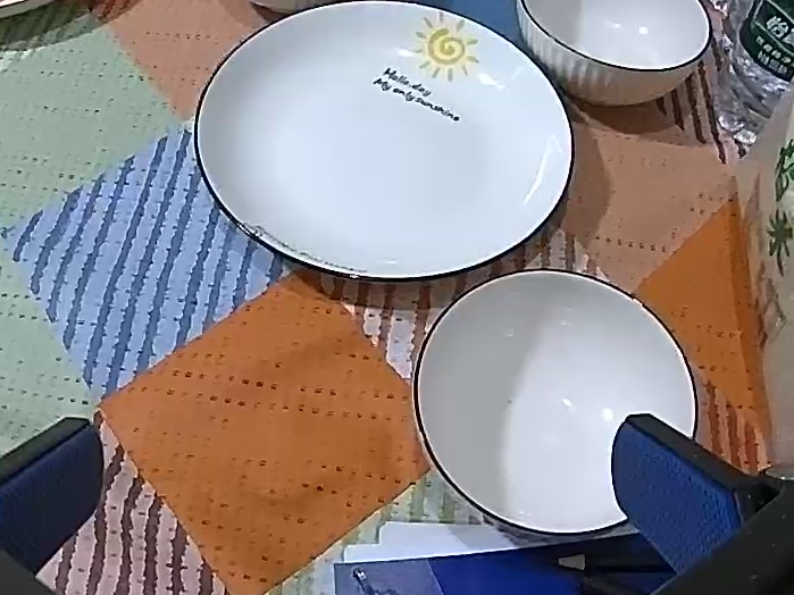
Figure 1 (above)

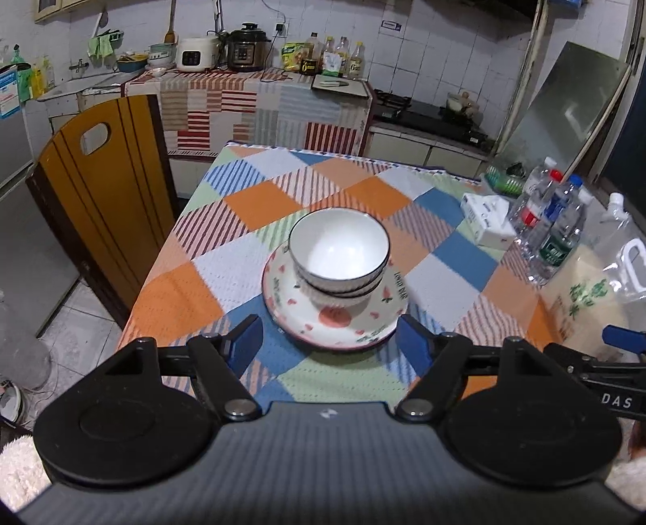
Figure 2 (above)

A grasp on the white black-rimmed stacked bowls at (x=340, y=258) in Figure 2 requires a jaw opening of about 114 mm.
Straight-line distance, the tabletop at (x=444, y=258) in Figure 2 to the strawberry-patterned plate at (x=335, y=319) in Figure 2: 282 mm.
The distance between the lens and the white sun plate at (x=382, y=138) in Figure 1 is 483 mm.
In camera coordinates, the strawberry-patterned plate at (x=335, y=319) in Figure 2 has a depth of 393 mm.
